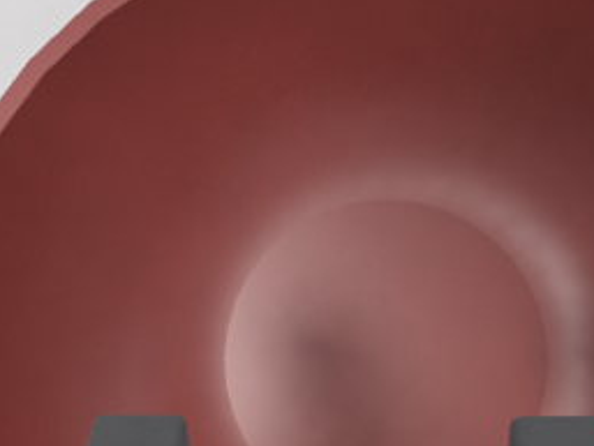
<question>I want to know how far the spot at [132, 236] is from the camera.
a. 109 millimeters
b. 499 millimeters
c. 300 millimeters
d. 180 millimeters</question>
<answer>d. 180 millimeters</answer>
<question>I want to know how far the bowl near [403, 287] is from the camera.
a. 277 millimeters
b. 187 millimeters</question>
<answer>b. 187 millimeters</answer>
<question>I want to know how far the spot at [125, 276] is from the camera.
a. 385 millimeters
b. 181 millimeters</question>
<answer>b. 181 millimeters</answer>
